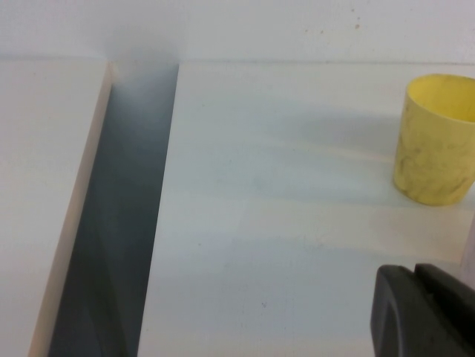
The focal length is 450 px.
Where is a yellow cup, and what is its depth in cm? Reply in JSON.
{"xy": [436, 140], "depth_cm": 32.5}
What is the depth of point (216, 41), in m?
0.57
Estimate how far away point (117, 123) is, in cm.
64.6
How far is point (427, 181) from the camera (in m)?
0.35
